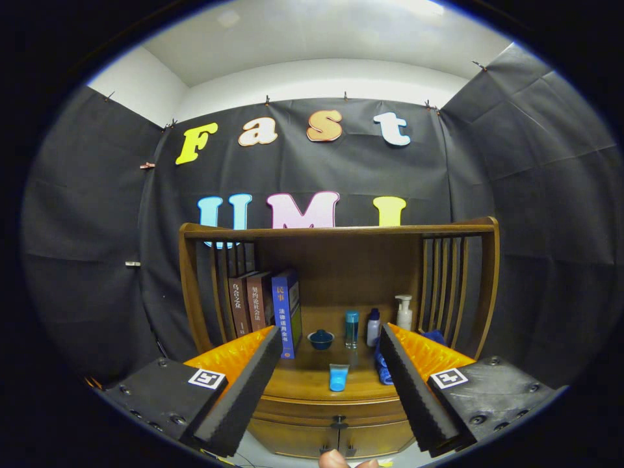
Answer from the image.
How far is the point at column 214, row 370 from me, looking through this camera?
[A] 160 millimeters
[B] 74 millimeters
B

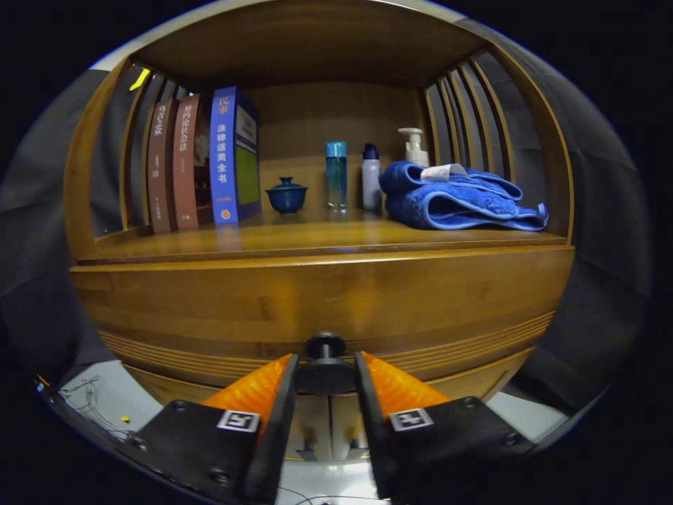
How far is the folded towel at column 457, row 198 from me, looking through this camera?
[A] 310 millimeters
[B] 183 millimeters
B

